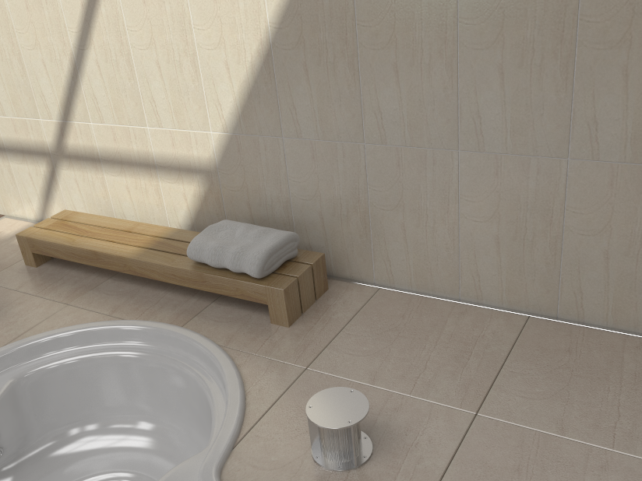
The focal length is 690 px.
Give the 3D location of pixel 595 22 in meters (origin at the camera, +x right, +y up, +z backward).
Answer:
(0.66, 0.52, -1.70)

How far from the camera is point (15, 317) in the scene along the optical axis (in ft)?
7.90

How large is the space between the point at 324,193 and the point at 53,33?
125 cm

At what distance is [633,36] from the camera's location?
167 cm

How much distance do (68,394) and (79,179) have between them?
1.04 metres

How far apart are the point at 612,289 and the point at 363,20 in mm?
1033

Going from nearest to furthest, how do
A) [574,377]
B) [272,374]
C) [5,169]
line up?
1. [574,377]
2. [272,374]
3. [5,169]

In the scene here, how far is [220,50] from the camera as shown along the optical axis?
228cm

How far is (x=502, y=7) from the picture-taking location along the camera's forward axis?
179cm

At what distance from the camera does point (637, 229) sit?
6.08 ft

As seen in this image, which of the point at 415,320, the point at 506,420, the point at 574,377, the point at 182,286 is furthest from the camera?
the point at 182,286

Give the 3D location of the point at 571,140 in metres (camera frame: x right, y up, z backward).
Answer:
(0.66, 0.26, -1.84)

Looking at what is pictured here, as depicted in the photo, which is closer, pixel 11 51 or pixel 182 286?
pixel 182 286

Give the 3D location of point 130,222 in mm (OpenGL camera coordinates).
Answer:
(-757, 73, -2730)

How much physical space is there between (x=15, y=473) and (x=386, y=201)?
1492 mm

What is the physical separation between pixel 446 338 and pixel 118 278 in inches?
50.4

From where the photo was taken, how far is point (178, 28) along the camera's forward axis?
7.63 feet

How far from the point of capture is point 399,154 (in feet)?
6.94

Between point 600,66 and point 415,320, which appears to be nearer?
point 600,66

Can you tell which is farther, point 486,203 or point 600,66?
point 486,203

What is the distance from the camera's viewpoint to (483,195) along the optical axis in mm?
2034

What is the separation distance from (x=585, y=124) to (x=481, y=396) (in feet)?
2.46

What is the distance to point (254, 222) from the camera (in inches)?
99.7
